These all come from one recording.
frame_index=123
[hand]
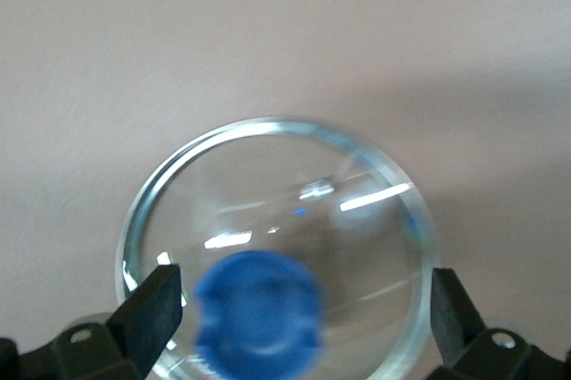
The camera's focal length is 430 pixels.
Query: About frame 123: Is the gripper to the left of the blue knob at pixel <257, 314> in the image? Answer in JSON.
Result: {"result": false}
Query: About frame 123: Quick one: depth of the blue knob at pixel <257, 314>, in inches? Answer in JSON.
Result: {"result_in": 7}
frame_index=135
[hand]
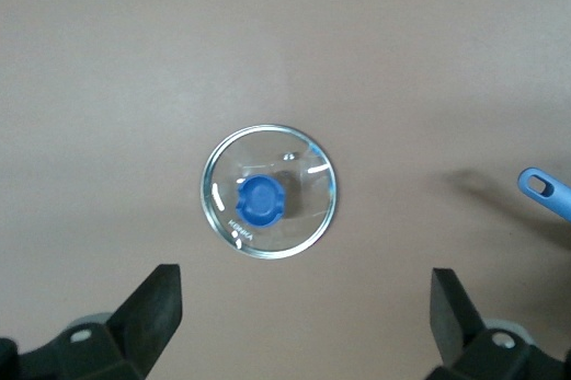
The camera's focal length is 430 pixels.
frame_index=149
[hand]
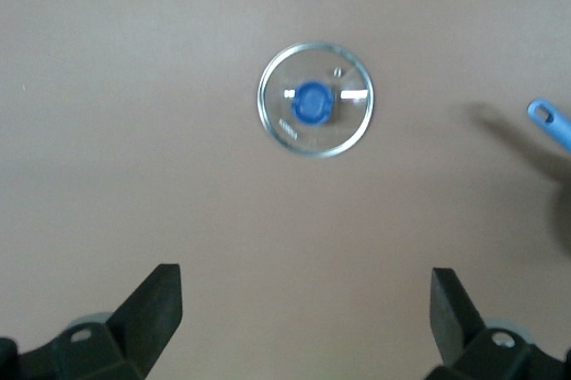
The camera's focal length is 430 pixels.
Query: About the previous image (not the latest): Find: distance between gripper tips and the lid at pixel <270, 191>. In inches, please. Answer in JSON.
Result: {"result_in": 13}
